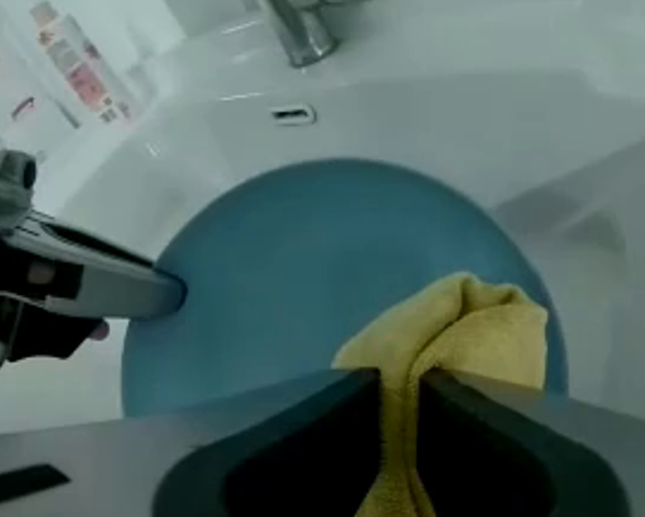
What's the z-distance of the yellow cloth located at (434, 358) from the camera? Report lengths in cm. Format: JSON
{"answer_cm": 10.9}
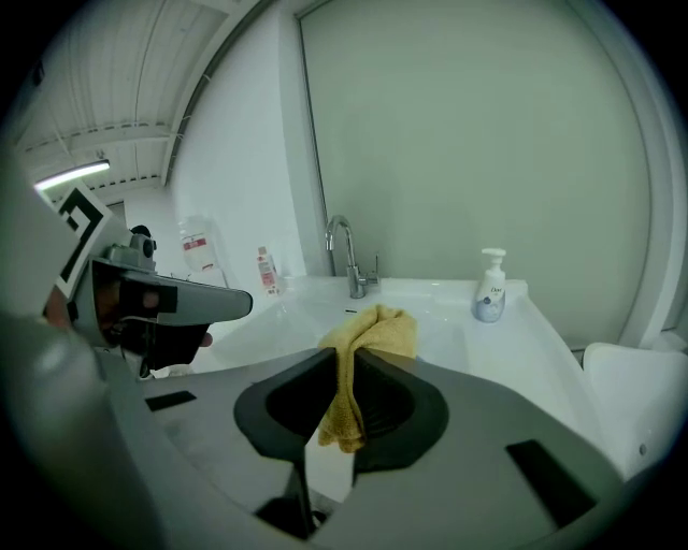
What's the z-distance of pixel (312, 165) from the camera? Report lengths in cm. Format: JSON
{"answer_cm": 68.7}
